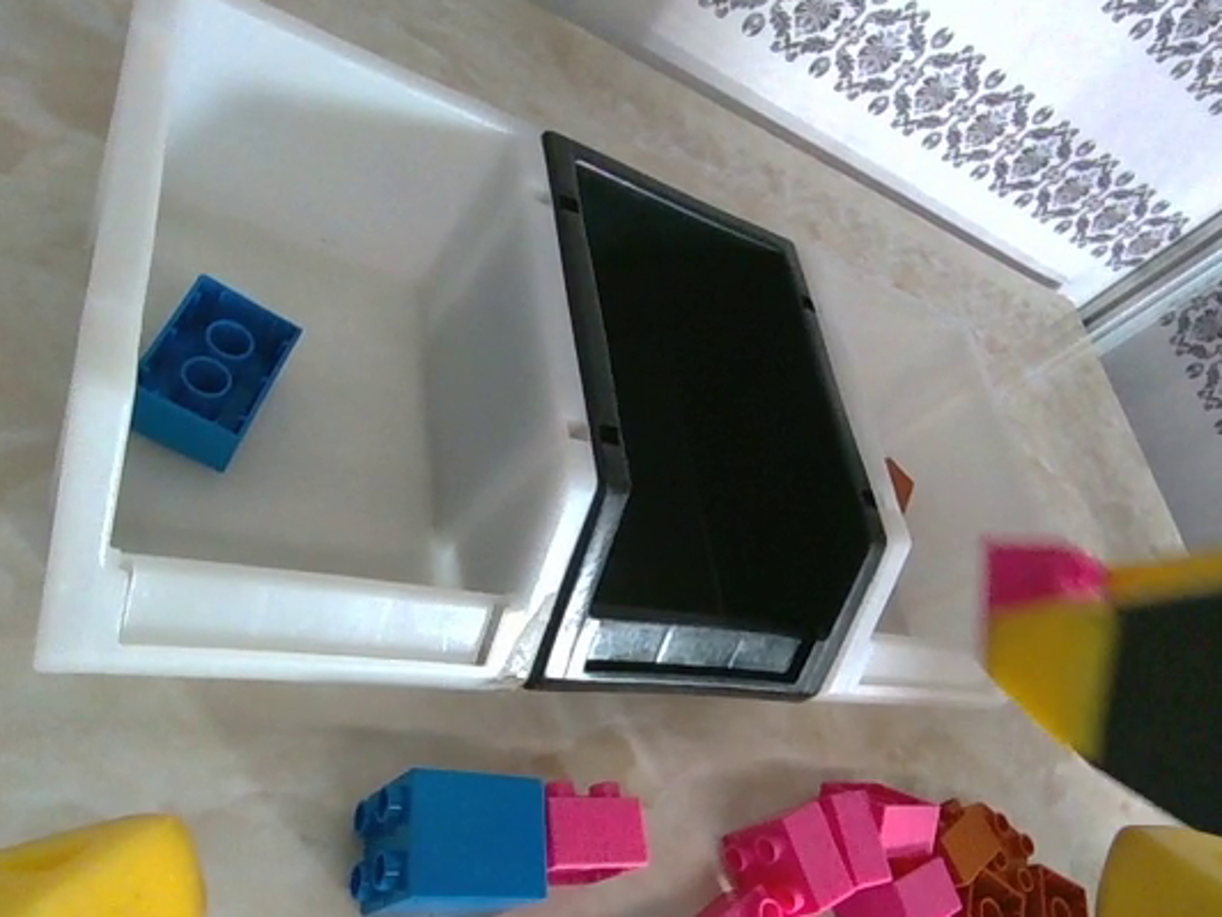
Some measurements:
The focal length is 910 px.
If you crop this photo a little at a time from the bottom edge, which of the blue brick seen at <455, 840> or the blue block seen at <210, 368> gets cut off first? The blue brick
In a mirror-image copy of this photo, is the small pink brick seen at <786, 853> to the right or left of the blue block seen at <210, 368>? Left
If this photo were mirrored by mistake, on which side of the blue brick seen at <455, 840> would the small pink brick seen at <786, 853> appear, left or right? Left
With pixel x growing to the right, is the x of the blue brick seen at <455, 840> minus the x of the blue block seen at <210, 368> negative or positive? Positive
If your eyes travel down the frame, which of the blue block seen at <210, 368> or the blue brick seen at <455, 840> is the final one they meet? The blue brick
